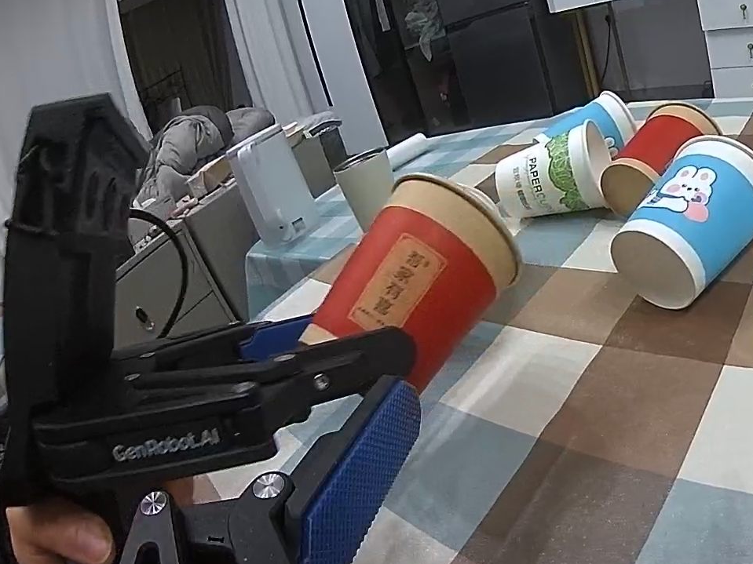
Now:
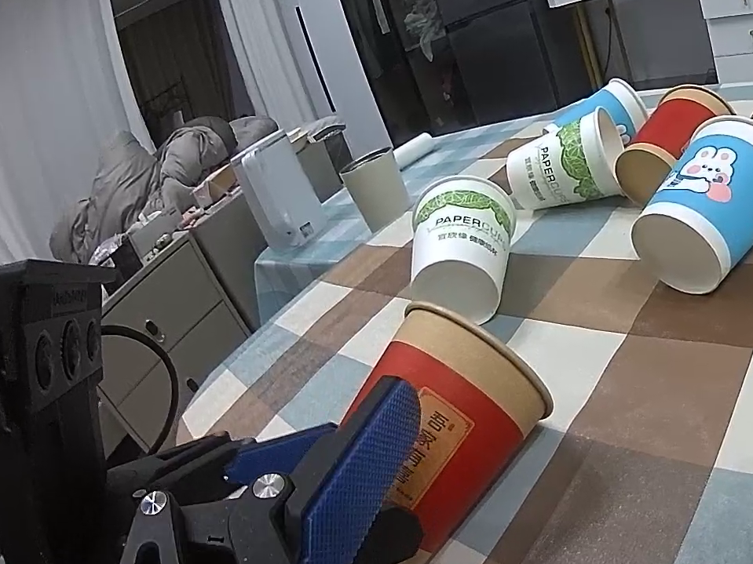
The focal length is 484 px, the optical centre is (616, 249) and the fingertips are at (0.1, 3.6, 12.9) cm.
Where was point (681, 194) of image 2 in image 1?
[660, 212]
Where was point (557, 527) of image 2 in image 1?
[524, 528]
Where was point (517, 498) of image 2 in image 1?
[488, 498]
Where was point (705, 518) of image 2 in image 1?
[665, 525]
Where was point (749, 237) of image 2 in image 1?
[726, 255]
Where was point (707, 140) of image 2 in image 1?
[689, 160]
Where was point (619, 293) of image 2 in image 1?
[597, 305]
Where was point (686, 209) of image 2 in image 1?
[664, 227]
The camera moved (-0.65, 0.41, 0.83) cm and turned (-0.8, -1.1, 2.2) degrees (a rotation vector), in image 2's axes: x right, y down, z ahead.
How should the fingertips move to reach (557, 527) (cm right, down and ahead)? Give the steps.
In image 1: (524, 528)
Lens distortion: too large to triangulate
Estimated depth ~ 15.7 cm
Right of the camera ~ -2.2 cm
Down from the camera ~ 10.3 cm
From the fingertips = (right, down, depth) - fingertips = (-2.2, 10.3, 15.7) - (0.1, 3.6, 12.9) = (-2.3, 6.7, 2.8) cm
Between the fingers? no
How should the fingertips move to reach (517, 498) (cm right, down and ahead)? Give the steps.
In image 1: (488, 498)
Lens distortion: too large to triangulate
Estimated depth ~ 17.2 cm
Right of the camera ~ -4.0 cm
Down from the camera ~ 9.9 cm
From the fingertips = (right, down, depth) - fingertips = (-4.0, 9.9, 17.2) - (0.1, 3.6, 12.9) = (-4.1, 6.3, 4.3) cm
Between the fingers? no
